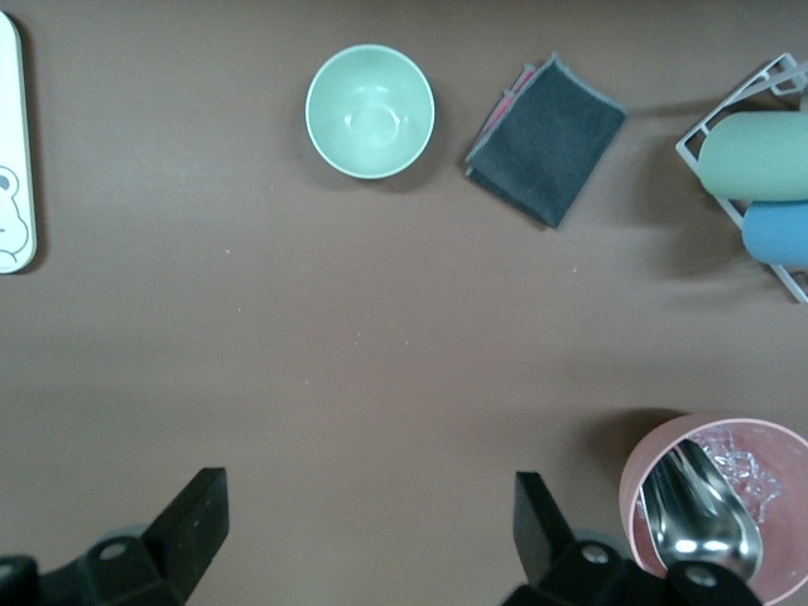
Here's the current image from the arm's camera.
> vertically in the picture, does the folded dark cloth near (547, 123) go down or up to reach the pink bowl near (768, 445)?
A: up
B: down
B
> Which way along the image's horizontal axis does the green bowl near (371, 111) need to go to meet the pink bowl near (768, 445)? Choose left or right.
A: right
B: left
A
> Is the green bowl near (371, 111) too broad to fit between fingers with a 10 inches opening?
A: Yes
B: No
B
> Consider the metal spoon near (701, 515). Is the green bowl near (371, 111) to its right or its left in the image?
A: left
B: right
A
> Which vertical direction in the image is the metal spoon near (701, 515) from the folded dark cloth near (547, 123)? Choose up or down.
A: up
B: down
B
> In the wrist camera image, does the pink bowl near (768, 445) need to be moved right or left to be at the folded dark cloth near (547, 123)?
A: right
B: left
B
